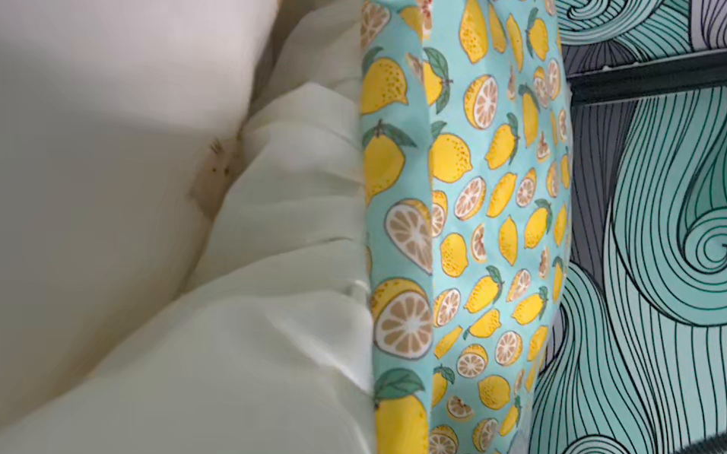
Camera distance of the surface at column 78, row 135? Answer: About 0.11m from the camera.
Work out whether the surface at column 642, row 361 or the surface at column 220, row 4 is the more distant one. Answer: The surface at column 642, row 361 sits farther back.
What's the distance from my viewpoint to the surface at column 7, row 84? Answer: 0.10m, roughly.
